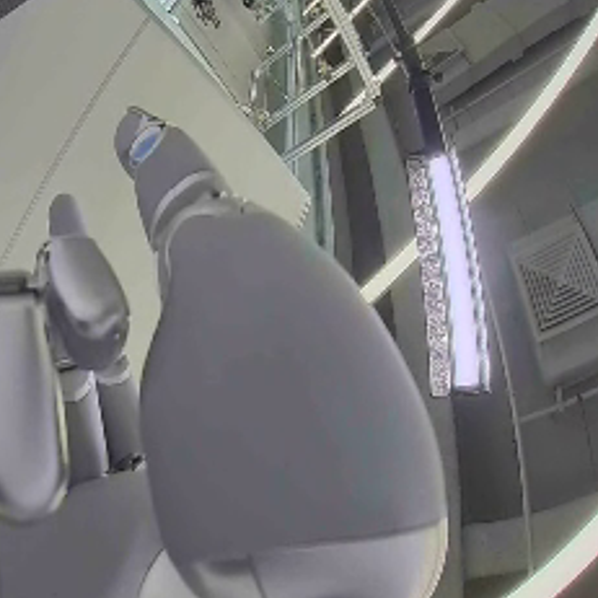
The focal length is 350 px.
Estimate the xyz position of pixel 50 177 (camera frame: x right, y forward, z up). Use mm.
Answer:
(-814, 933, 330)

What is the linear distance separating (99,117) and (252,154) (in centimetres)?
61.3

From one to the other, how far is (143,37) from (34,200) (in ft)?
2.06

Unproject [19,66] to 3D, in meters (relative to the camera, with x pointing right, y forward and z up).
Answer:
(-0.820, 0.734, 0.591)

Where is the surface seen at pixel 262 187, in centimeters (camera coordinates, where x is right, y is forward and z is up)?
(-14.0, 142.1, 36.5)

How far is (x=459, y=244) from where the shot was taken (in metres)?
0.62

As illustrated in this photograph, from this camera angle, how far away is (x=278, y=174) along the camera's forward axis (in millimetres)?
1449

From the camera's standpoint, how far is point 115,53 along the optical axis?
3.304 feet

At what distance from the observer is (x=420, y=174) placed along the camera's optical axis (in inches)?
26.40

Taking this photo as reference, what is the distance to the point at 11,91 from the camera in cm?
73.6

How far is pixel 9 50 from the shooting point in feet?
2.27

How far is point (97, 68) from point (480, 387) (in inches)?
51.36

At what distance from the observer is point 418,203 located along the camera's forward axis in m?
0.66

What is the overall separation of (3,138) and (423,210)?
1154mm

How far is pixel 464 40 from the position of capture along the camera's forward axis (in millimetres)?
3075

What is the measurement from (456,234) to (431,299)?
10.3 cm

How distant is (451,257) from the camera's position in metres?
0.63

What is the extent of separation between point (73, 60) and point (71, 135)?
21.7cm
